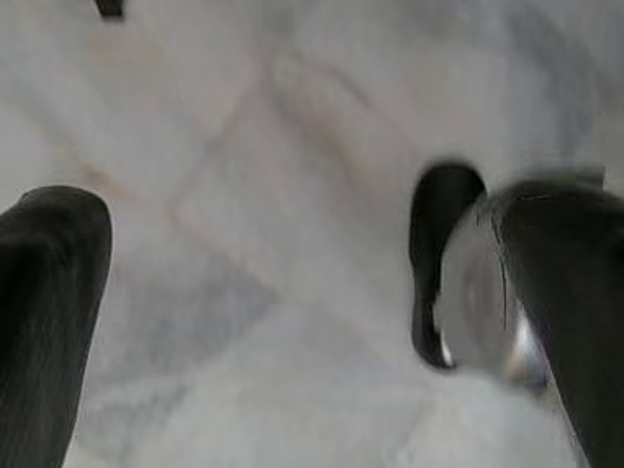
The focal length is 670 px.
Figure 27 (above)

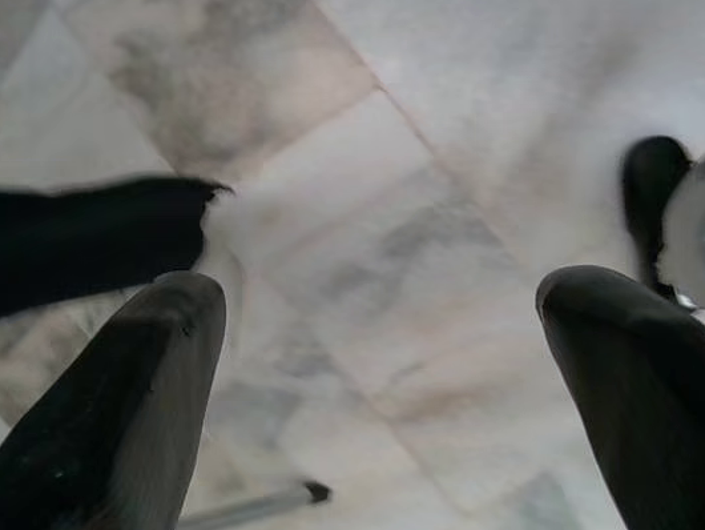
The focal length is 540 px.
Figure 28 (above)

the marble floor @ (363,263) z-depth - 690 millimeters
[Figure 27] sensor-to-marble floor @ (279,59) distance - 608 millimeters
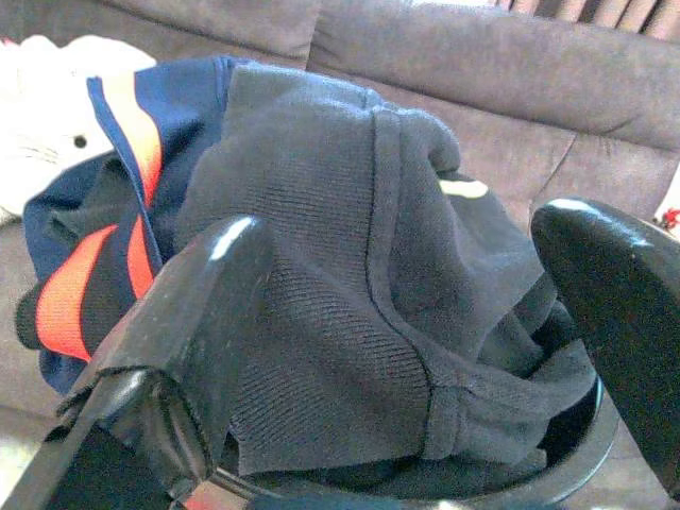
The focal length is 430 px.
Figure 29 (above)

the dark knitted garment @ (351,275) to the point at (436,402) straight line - 40 millimeters
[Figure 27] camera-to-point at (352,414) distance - 663 millimeters
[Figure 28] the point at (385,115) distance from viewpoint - 645 millimeters
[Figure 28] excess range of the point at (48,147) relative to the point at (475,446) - 177 millimeters
